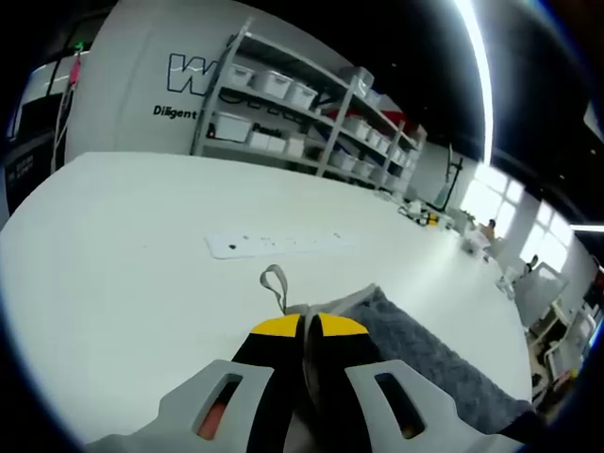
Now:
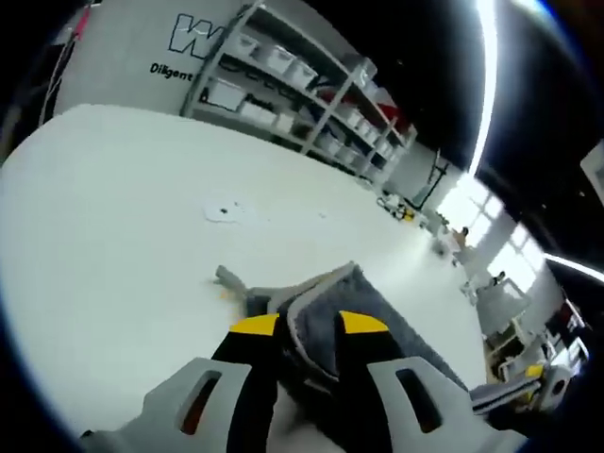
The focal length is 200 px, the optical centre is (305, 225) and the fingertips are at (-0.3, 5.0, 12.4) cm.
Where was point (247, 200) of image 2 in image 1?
[258, 232]
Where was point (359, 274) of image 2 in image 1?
[380, 296]
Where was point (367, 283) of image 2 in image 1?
[390, 304]
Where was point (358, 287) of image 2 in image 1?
[379, 309]
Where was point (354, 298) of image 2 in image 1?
[374, 319]
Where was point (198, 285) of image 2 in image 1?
[208, 321]
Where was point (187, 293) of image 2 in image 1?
[197, 329]
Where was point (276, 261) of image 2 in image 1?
[291, 291]
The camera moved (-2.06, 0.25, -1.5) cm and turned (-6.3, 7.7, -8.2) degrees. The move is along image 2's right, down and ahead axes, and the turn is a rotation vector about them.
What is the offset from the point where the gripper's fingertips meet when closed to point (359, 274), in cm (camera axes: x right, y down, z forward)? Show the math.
Same point in image 1: (380, 296)
Lens distortion: too large to triangulate
Depth by eye ≈ 25.7 cm
Right of the camera ≈ 7.2 cm
Down from the camera ≈ 6.5 cm
Offset = (right, down, depth) - fingertips = (7.2, 6.5, 25.7) - (-0.3, 5.0, 12.4) = (7.5, 1.5, 13.3) cm
Between the fingers? no
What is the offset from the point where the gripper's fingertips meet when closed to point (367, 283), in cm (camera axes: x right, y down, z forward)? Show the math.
Same point in image 1: (390, 304)
Lens distortion: too large to triangulate
Depth by eye ≈ 25.7 cm
Right of the camera ≈ 8.5 cm
Down from the camera ≈ 8.0 cm
Offset = (right, down, depth) - fingertips = (8.5, 8.0, 25.7) - (-0.3, 5.0, 12.4) = (8.8, 3.0, 13.3) cm
Between the fingers? no
